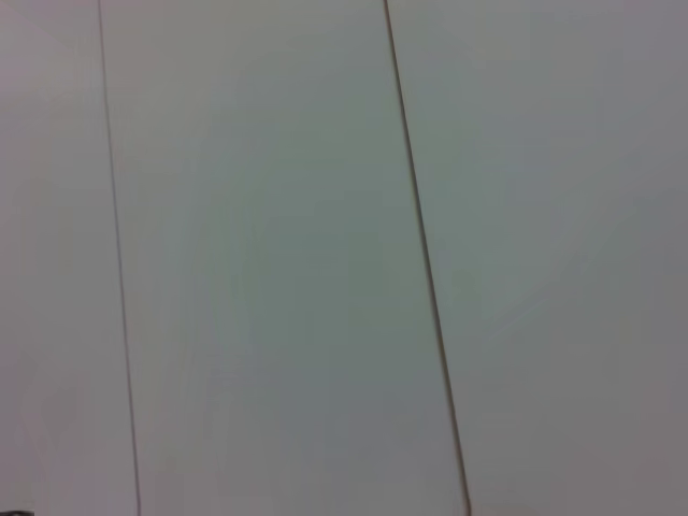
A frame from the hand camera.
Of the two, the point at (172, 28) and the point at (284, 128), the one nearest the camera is the point at (284, 128).
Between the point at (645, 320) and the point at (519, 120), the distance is 7 inches.
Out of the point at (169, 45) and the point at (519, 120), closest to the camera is the point at (519, 120).
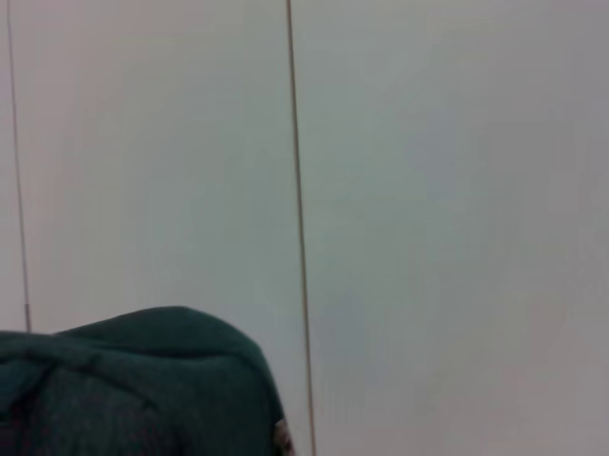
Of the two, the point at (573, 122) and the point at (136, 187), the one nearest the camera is the point at (573, 122).
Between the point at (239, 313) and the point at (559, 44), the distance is 13 inches.
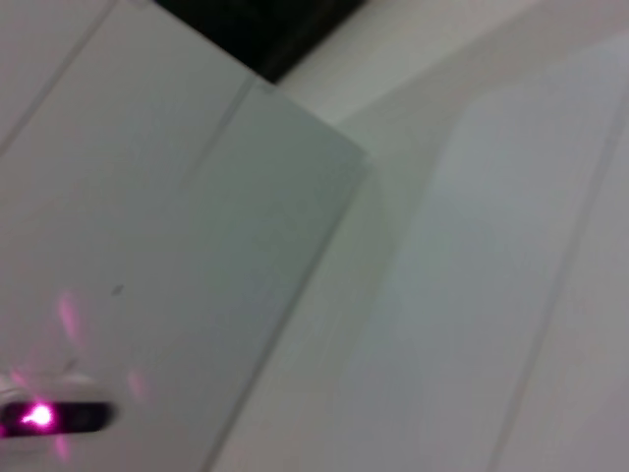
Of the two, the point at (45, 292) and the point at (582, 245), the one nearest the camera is the point at (582, 245).
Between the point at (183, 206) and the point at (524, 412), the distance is 34 inches.
